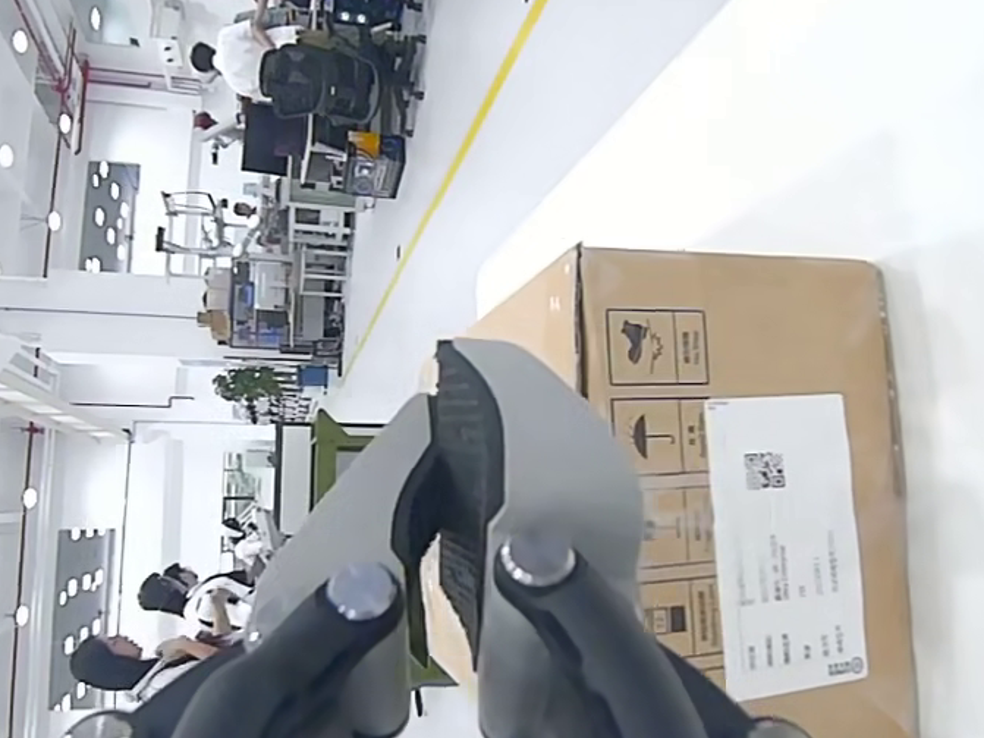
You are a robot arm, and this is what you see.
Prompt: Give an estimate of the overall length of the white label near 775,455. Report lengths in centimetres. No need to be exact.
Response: 13cm

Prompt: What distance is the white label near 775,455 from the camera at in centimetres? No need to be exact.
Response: 31cm

